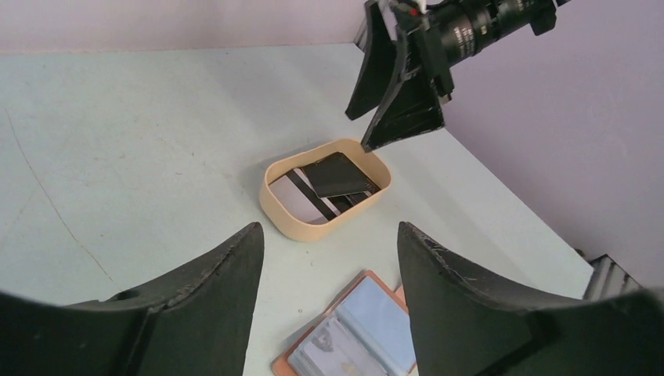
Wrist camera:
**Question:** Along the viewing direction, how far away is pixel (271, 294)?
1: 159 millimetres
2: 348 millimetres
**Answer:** 2: 348 millimetres

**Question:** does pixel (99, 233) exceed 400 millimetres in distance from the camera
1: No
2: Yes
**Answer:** 1: No

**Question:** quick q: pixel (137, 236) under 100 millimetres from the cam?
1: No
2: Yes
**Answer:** 1: No

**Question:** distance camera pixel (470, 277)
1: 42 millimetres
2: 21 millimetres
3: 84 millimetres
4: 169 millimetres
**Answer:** 3: 84 millimetres

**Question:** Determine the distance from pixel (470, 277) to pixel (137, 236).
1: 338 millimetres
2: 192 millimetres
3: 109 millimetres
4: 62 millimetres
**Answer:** 1: 338 millimetres

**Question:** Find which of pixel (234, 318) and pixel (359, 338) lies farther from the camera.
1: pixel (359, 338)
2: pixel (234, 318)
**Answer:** 1: pixel (359, 338)

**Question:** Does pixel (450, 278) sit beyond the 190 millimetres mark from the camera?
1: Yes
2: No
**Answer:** 2: No

